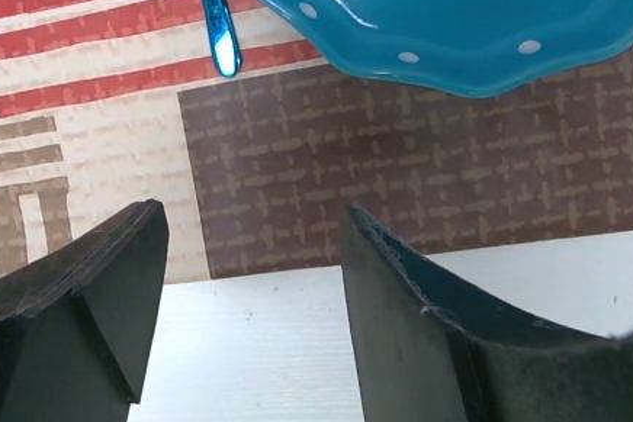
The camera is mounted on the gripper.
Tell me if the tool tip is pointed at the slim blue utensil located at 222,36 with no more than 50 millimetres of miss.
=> Yep.
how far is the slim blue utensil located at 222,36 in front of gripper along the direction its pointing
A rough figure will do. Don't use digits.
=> One hundred one millimetres.
